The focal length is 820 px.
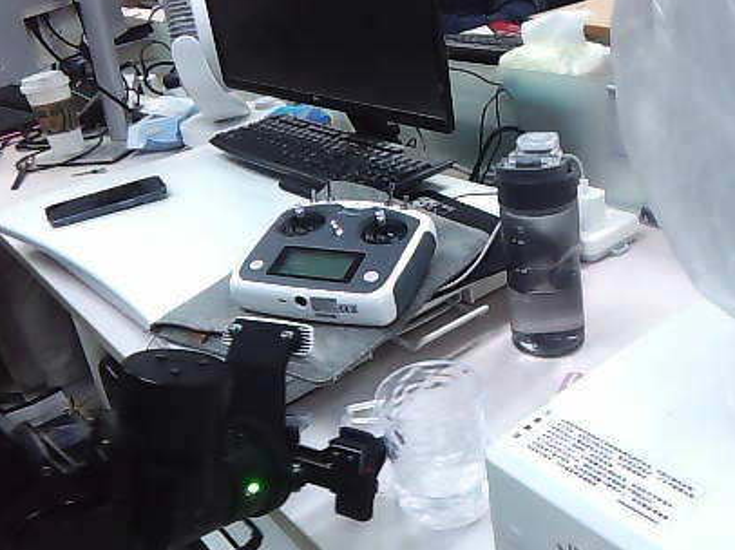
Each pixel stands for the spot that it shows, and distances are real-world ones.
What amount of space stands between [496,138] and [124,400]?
75.6 centimetres

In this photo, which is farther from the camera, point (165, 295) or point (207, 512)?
point (165, 295)

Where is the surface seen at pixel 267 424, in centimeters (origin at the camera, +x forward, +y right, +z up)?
(54.1, -6.6, -9.8)

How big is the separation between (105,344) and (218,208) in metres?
0.266

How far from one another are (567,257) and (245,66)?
746 millimetres

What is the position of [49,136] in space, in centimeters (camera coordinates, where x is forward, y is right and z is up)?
(164.3, -61.2, 26.6)

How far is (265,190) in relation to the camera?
3.796ft

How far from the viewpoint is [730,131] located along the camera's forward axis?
234 mm

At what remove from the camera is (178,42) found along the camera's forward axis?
4.802ft

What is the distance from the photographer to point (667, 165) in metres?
0.282

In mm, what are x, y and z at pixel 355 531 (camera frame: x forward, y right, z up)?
(604, -9, -189)

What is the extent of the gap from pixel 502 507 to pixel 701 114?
7.24 inches

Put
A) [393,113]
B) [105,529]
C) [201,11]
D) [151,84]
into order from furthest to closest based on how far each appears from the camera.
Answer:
1. [151,84]
2. [201,11]
3. [393,113]
4. [105,529]

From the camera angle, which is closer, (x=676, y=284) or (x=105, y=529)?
(x=105, y=529)

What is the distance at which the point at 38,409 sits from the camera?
5.324 feet

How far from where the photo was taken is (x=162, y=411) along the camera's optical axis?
449mm

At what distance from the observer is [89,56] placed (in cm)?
165.5

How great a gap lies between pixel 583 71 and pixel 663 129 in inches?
31.75

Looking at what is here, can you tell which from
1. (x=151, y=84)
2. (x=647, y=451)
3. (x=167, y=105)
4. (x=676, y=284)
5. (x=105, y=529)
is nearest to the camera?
(x=647, y=451)

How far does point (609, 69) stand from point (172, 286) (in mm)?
595

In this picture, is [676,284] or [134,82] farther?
[134,82]

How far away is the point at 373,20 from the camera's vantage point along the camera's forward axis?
99.5cm

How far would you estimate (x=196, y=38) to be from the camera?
1.462 m
